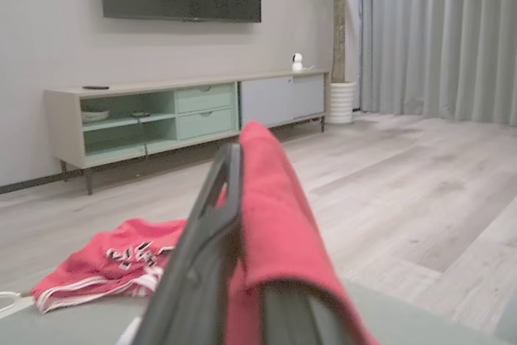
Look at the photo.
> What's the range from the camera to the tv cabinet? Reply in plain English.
About 2048 mm.
